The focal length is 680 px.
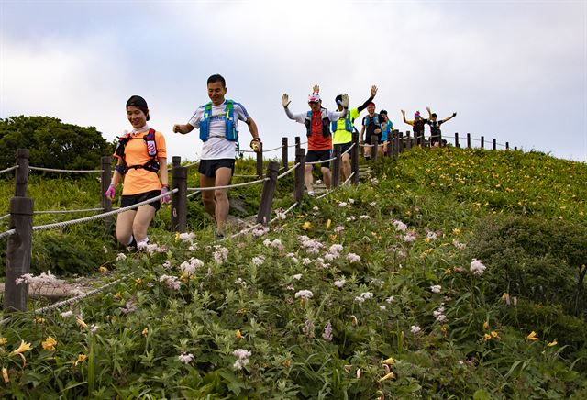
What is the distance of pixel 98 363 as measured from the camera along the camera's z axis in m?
3.95

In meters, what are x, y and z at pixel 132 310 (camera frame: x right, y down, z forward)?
(-1.10, 0.76, 4.66)

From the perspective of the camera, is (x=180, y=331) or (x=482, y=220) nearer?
(x=180, y=331)

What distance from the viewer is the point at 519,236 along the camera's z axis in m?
6.09

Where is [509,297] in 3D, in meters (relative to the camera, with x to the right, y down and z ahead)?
(1.81, 0.82, 5.72)

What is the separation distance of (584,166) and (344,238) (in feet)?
75.6

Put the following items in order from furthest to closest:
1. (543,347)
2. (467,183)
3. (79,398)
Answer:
(467,183)
(543,347)
(79,398)

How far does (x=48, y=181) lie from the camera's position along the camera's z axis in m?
14.3

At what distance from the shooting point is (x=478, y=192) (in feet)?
52.4

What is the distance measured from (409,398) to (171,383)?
4.68 feet

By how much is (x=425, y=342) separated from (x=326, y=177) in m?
8.39

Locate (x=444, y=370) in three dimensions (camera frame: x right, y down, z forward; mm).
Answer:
(1028, 1159, 4645)

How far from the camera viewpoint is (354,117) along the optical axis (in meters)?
13.7

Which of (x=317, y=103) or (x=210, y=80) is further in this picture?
(x=317, y=103)

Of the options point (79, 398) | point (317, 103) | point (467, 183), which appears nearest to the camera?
point (79, 398)

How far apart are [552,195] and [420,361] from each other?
14.9m

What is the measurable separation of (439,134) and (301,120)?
771 inches

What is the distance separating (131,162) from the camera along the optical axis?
22.7 feet

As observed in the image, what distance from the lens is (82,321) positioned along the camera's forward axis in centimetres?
418

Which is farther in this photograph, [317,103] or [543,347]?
[317,103]

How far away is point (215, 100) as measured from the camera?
8500 mm

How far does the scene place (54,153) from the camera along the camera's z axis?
47.7 feet

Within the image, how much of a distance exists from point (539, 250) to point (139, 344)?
3.64 metres
